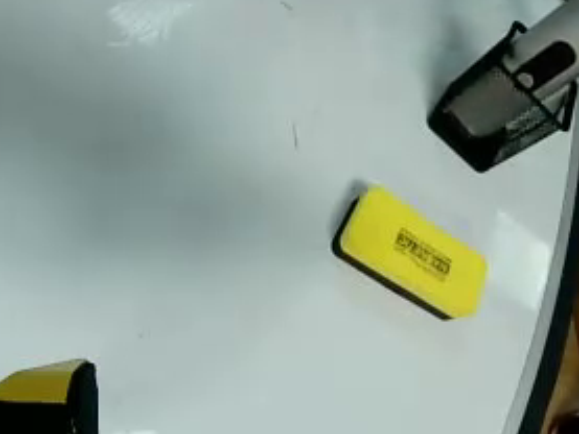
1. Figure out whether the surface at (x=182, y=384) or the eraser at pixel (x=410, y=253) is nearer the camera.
The surface at (x=182, y=384).
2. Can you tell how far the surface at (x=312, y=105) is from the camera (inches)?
12.7 inches.
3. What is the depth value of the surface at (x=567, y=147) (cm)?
41.9 centimetres.
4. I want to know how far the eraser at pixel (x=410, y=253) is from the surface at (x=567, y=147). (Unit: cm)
28.5 centimetres.
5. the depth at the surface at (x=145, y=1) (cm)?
30.3 centimetres.
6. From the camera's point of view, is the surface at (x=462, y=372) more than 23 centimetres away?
Yep.
